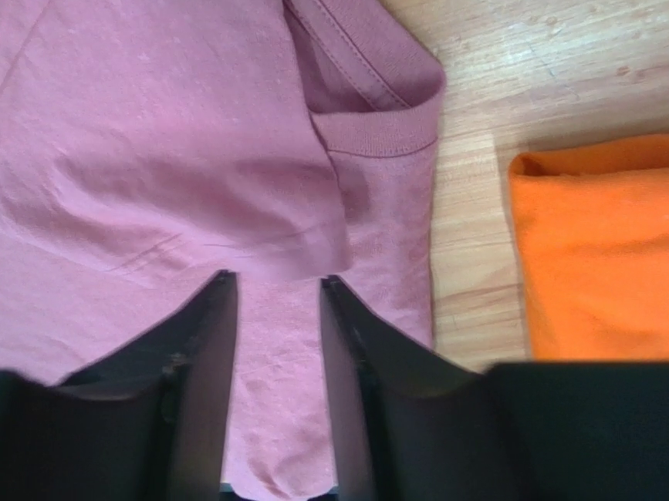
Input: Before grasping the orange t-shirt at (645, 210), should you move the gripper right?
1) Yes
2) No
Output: 1)
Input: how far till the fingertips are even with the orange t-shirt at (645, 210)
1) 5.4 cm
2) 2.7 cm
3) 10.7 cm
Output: 2)
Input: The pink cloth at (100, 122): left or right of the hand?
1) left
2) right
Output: 1)
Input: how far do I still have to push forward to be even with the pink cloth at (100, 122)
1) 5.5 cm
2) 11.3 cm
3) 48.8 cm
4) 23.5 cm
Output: 2)
